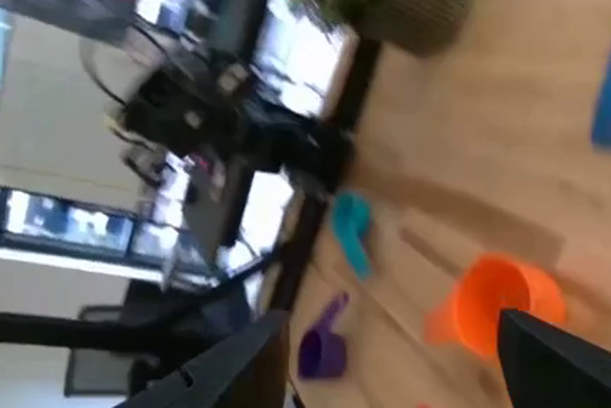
Q: Tell me how much farther the gripper must advance to line up with the orange cup.
A: 252mm.
Q: hmm, the orange cup... left of my hand or right?
A: Right.
